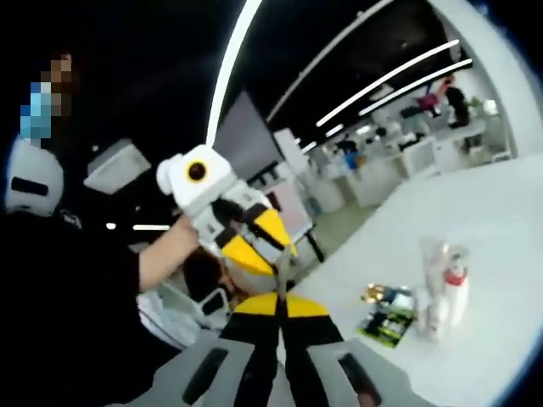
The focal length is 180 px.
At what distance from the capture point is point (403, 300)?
30.6 cm

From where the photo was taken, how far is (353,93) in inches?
147.85

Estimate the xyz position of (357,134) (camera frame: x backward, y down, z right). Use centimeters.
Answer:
(-438.6, -218.1, 210.3)

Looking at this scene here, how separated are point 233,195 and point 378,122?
17.492 ft

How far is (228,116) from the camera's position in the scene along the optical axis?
29.66 inches

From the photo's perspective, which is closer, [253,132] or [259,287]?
[253,132]

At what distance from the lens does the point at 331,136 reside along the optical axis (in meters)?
4.877

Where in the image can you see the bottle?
(456,293)

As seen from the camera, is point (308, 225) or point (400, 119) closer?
point (308, 225)

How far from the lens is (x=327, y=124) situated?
15.768 feet

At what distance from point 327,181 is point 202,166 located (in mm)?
3599

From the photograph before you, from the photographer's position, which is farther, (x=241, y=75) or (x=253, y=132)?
(x=241, y=75)

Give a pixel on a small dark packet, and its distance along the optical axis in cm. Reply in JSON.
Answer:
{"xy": [386, 324], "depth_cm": 27.9}

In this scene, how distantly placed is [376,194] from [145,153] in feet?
12.754

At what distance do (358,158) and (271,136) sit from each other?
2660mm

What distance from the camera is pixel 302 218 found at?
80.2cm

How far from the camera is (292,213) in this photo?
844mm

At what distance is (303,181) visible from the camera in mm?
4181

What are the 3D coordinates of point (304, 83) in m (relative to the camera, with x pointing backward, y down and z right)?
(-2.909, -2.577, 0.436)
